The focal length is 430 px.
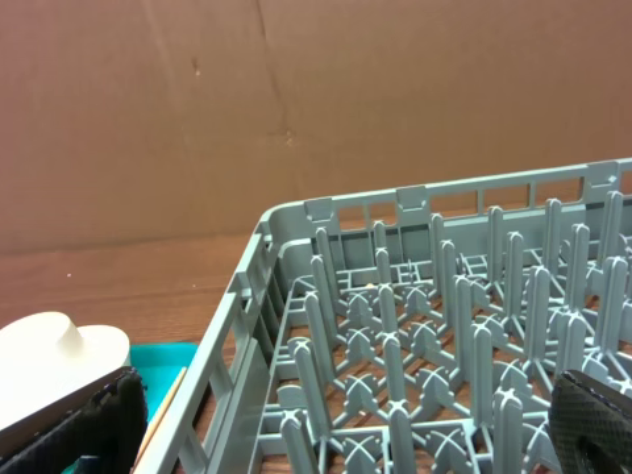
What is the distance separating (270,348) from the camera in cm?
37.7

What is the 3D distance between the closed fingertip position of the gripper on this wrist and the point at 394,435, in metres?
0.102

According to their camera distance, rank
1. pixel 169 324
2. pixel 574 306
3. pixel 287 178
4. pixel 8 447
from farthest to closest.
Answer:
1. pixel 287 178
2. pixel 169 324
3. pixel 574 306
4. pixel 8 447

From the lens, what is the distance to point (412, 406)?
12.24 inches

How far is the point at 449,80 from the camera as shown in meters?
0.523

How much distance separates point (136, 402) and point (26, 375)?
280mm

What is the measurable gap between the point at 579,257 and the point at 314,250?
0.822ft

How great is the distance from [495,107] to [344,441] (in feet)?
1.465

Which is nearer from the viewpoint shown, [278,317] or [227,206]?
[278,317]

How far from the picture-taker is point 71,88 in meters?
0.603

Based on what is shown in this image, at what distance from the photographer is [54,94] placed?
0.609m

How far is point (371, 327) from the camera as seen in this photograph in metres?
0.392

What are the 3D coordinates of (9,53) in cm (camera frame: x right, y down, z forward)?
(-40.5, -24.4, 59.3)

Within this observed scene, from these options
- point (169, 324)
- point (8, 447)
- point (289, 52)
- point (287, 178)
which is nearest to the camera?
point (8, 447)

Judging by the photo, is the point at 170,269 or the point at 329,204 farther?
the point at 170,269

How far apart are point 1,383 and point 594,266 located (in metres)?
0.505

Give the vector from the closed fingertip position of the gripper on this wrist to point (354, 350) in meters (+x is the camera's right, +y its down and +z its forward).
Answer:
(0.027, 0.063, 0.269)

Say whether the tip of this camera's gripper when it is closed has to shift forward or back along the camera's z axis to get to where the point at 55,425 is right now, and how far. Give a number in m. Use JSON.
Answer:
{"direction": "back", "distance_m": 0.024}

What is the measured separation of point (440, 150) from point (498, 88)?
0.103m

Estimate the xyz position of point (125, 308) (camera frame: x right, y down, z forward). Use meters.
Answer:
(-0.224, 0.085, 0.521)

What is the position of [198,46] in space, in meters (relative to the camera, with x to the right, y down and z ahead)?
(-0.149, -0.242, 0.552)

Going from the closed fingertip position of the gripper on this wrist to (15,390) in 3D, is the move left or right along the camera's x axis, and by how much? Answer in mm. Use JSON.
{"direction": "left", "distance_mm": 216}

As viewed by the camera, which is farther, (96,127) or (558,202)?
(96,127)

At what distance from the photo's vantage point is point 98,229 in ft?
2.303

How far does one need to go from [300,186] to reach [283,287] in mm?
210

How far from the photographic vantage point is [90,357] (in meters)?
0.342

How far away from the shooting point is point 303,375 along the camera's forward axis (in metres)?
0.254
